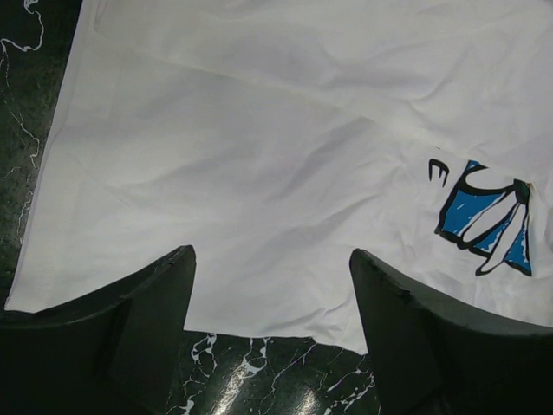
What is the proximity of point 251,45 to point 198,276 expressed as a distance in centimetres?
17.1

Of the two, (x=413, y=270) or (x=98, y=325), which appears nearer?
(x=98, y=325)

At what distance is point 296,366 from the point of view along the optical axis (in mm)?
333

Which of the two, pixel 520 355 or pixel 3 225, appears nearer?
pixel 520 355

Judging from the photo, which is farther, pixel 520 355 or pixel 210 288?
pixel 210 288

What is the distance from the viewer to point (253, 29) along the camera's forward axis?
0.711 feet

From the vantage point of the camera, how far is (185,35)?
0.675 ft

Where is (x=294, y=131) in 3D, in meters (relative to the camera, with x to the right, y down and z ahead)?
(0.013, -0.056, 0.248)

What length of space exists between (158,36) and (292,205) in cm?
14.7

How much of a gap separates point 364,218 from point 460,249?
0.131 meters

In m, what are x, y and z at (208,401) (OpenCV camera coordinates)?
(-0.064, 0.183, 0.313)

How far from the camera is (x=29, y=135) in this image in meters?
0.199

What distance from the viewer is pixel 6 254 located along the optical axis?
0.710 ft

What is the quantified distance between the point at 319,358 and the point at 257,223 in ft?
0.555

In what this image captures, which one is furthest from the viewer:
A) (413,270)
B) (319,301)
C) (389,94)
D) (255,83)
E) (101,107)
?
(413,270)

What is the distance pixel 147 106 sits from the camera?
0.213 m

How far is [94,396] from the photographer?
7.0cm

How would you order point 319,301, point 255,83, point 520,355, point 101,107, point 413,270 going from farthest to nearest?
point 413,270 → point 319,301 → point 255,83 → point 101,107 → point 520,355

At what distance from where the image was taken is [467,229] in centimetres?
34.1

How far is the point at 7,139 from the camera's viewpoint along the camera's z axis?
0.644 feet

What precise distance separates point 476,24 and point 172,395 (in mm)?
401

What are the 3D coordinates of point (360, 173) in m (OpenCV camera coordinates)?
(0.069, -0.028, 0.277)

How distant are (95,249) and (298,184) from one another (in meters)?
0.153
